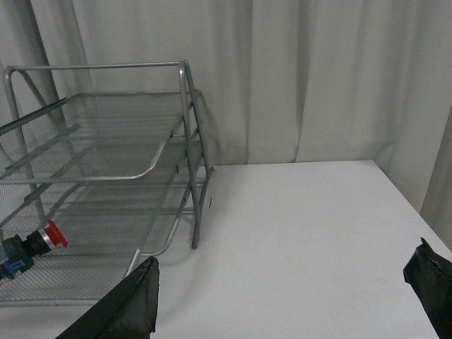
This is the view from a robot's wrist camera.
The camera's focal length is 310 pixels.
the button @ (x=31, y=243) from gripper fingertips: 36.0 cm
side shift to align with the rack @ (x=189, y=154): left: 10.3 cm
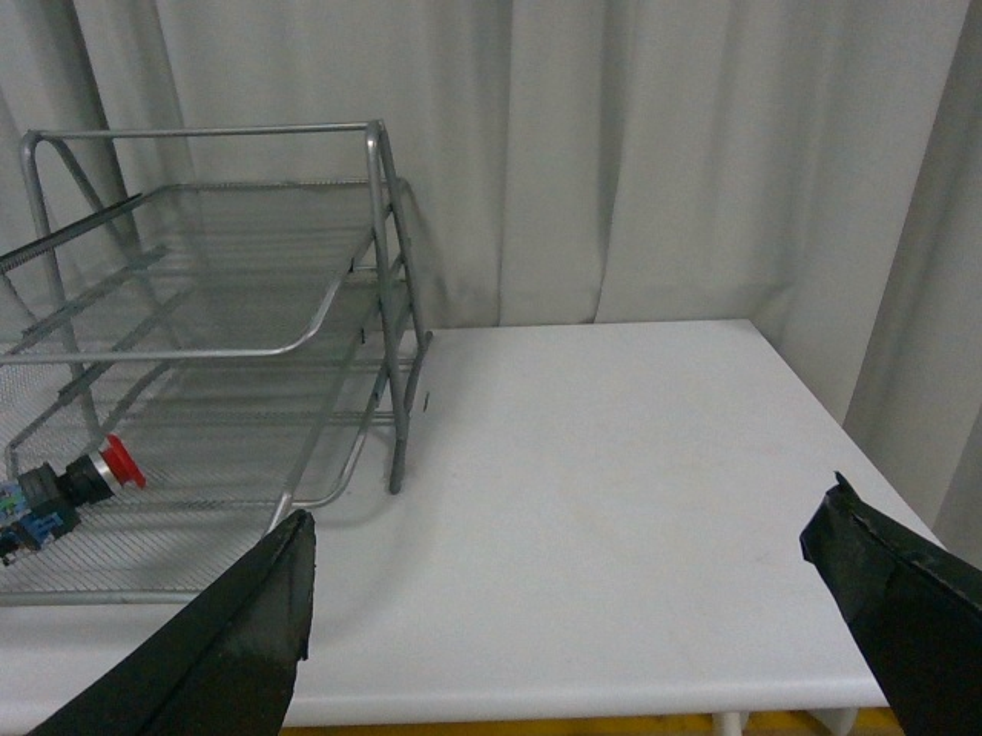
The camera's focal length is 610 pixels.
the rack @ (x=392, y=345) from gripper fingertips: 43.1 cm
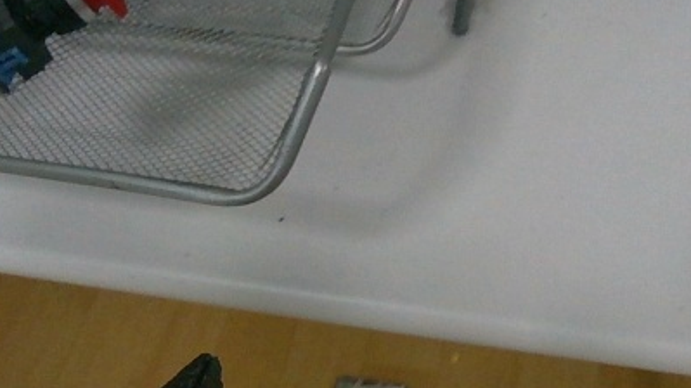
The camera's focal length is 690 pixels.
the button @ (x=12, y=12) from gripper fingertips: 26.8 cm
